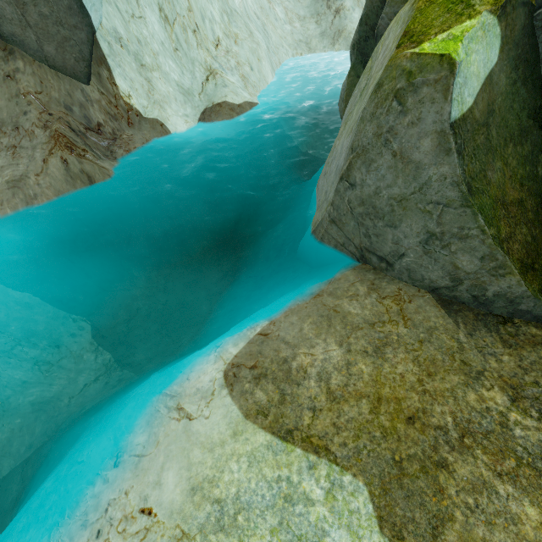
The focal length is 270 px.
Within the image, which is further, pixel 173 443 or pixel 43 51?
pixel 43 51

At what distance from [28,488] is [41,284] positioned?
747cm

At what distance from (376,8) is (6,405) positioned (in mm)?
20335

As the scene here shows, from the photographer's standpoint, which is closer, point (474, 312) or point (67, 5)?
point (474, 312)

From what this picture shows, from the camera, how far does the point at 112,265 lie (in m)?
13.8

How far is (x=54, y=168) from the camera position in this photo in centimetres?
1180

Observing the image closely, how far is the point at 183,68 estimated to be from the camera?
17.0 metres

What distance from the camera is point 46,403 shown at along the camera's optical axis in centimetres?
1040

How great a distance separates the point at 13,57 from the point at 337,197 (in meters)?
16.0

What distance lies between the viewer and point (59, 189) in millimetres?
12086

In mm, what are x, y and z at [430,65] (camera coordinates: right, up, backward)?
(2892, 3721, -4910)

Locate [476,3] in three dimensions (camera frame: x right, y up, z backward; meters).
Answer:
(3.78, 4.92, -4.99)

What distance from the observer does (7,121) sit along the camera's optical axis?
1211cm

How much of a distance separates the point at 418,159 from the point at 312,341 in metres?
4.61

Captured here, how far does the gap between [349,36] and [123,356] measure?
36402mm

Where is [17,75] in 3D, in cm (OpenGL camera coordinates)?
(-1134, 873, -1212)

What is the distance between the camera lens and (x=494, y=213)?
578cm

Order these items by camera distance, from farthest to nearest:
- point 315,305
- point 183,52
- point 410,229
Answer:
point 183,52 → point 315,305 → point 410,229

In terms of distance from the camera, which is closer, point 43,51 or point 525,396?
point 525,396

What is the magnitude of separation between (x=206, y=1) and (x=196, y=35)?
317 cm

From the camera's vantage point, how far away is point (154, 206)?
578 inches

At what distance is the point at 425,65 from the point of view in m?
4.96

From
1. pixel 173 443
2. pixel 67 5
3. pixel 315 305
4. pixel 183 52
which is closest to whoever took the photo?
pixel 173 443
